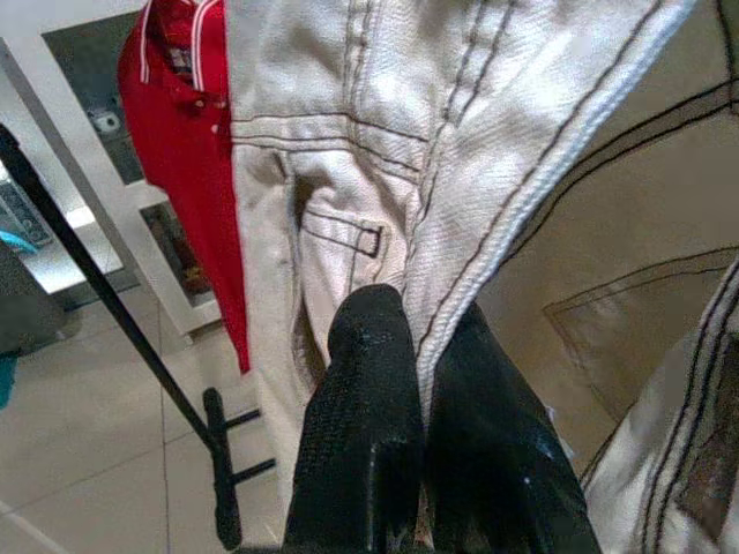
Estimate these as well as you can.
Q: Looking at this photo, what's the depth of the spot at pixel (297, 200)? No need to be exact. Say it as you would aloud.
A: Fifteen centimetres.
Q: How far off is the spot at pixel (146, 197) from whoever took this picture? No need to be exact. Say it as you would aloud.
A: Ninety-six centimetres.
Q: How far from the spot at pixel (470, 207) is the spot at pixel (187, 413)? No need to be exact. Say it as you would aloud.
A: Ninety centimetres.
